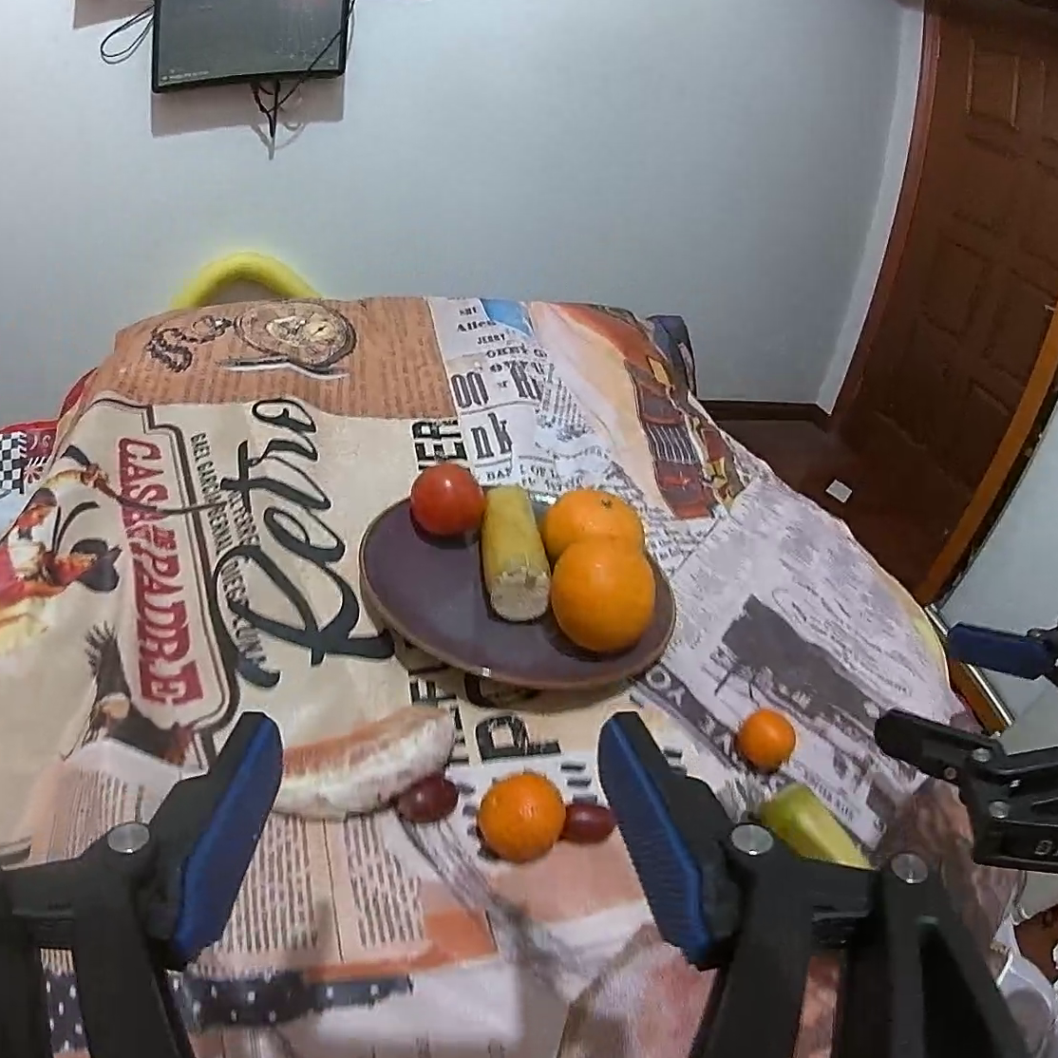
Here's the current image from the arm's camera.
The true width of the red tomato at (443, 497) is 5 cm.
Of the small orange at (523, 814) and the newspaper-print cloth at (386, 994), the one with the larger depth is the small orange.
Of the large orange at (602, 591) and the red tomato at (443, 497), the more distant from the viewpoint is the red tomato.
